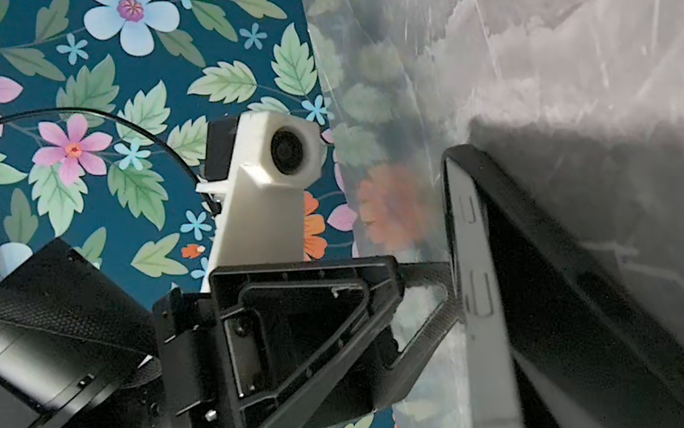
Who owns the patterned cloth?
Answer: I can't tell who owns it from a photo.
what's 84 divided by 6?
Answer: 14
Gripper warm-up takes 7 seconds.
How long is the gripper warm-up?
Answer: 7 seconds
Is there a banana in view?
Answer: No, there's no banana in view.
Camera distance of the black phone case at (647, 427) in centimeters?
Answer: 10.6cm
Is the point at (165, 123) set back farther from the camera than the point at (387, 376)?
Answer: yes
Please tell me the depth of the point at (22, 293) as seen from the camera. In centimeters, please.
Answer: 27.7cm
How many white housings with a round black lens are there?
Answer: There is one.
